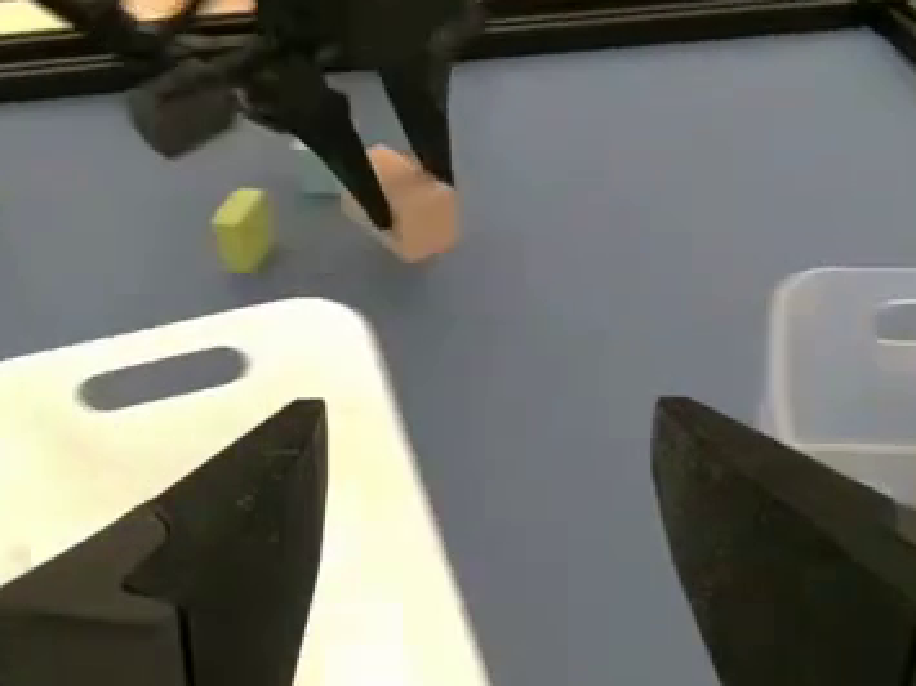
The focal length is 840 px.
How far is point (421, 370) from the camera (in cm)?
35.8
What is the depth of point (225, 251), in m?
0.409
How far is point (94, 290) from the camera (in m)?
0.413
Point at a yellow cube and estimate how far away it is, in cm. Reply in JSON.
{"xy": [243, 228], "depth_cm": 40.2}
